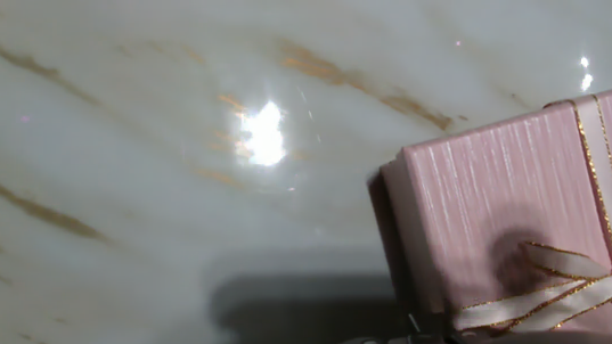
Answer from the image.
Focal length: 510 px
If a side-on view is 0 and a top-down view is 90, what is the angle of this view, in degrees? 83 degrees
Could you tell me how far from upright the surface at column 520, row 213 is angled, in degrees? 77 degrees
